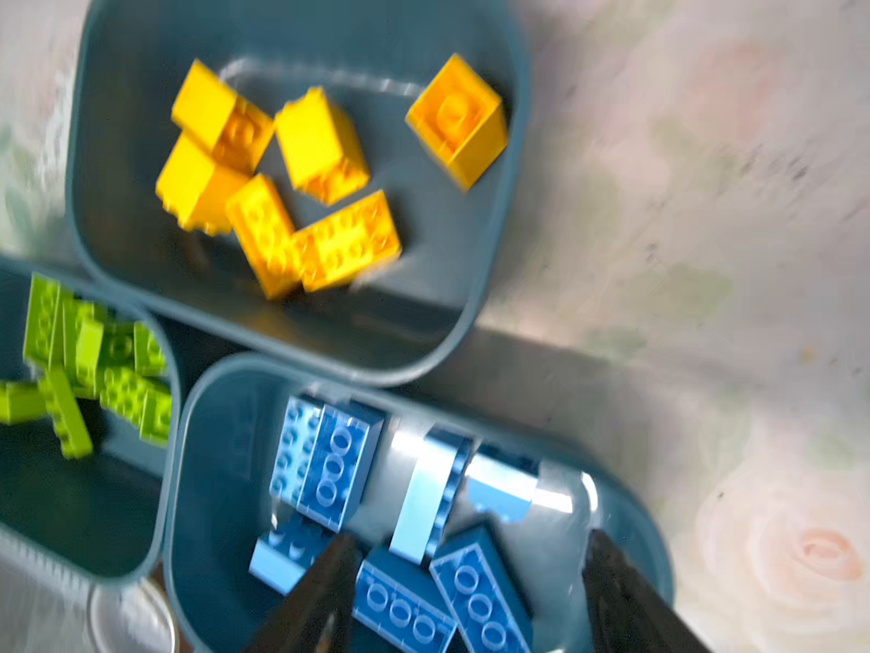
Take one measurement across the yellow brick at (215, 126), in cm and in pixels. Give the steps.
Actual size ≈ 3.6 cm
Edges: (200, 145), (240, 96)
Apparent size = √((240 - 200)² + (145 - 96)²) = 63 px
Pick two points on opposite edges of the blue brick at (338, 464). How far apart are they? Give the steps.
Actual size ≈ 3.7 cm
Edges: (311, 457), (367, 473)
Apparent size = √((367 - 311)² + (473 - 457)²) = 58 px
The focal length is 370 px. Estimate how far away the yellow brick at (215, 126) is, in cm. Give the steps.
Depth = focal length × actual size / apparent size = 370 × 3.6 / 63 = 21.1 cm
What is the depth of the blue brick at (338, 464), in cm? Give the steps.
Depth = focal length × actual size / apparent size = 370 × 3.7 / 58 = 23.6 cm
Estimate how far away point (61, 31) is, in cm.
28.6
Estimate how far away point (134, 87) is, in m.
0.22
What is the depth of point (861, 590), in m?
0.18
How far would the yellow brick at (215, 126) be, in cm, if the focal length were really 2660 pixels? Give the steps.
Depth = focal length × actual size / apparent size = 2660 × 3.6 / 63 = 152.0 cm
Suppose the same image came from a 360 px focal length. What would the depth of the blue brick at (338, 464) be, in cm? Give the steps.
Depth = focal length × actual size / apparent size = 360 × 3.7 / 58 = 23.0 cm
